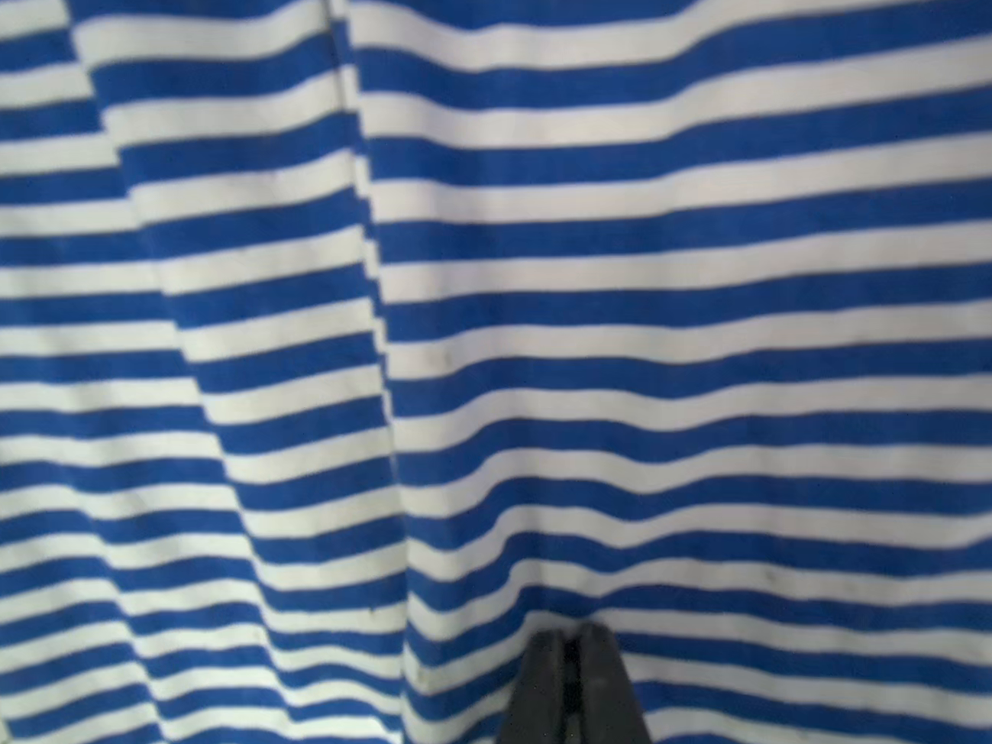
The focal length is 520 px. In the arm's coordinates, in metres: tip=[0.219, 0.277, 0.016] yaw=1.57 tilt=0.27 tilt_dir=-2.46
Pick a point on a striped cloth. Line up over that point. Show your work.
Striped cloth: pixel (441, 286)
Spot straight below the gripper: (563, 648)
Error right in the picture ≈ -0.017 m
Error up in the picture ≈ 0.064 m
Picture right, in the arm's axes = (cos(yaw), sin(yaw)) = (cos(1.57), sin(1.57)) = (0.001, 1.000)
Picture up, in the arm's axes = (-sin(yaw), cos(yaw)) = (-1.000, 0.001)
Move = error right × picture right + error up × picture up = -0.017 × (0.001, 1.000) + 0.064 × (-1.000, 0.001) = (-0.064, -0.017) m
Goal = tip + move = (0.219, 0.277) + (-0.064, -0.017) = (0.155, 0.260) m
Length of the move = √((-0.064)² + (-0.017)²) = 0.066 m
Lined up to begin with (within 0.02 m)? 0.066 ≥ 0.02, so no
